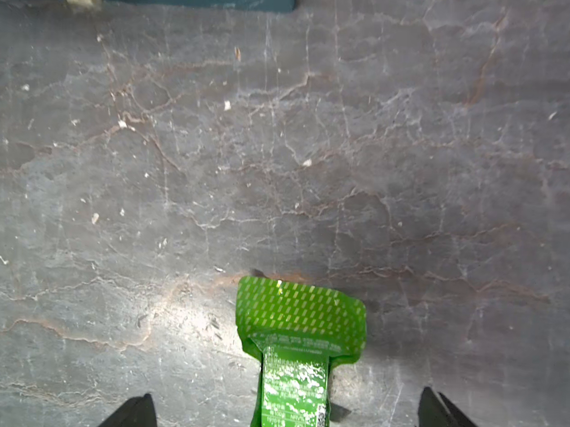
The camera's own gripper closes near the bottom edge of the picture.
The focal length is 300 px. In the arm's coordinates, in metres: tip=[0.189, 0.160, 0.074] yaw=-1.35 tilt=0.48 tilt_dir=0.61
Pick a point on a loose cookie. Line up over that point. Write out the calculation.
Loose cookie: pixel (295, 363)
Spot straight below the gripper: (302, 365)
Error right in the image ~ -0.004 m
Error up in the image ~ 0.001 m
Image right, in the arm's axes = (cos(yaw), sin(yaw)) = (cos(-1.35), sin(-1.35)) = (0.219, -0.976)
Image up, in the arm's axes = (-sin(yaw), cos(yaw)) = (0.976, 0.219)
Move = error right * image right + error up * image up = -0.004 * (0.219, -0.976) + 0.001 * (0.976, 0.219) = (0.000, 0.004) m
New position = tip + move = (0.189, 0.160) + (0.000, 0.004) = (0.189, 0.164) m
Length of the move = sqrt(0.000**2 + 0.004**2) = 0.004 m
Lined up before moving (within 0.02 m)? 0.004 < 0.02, so yes
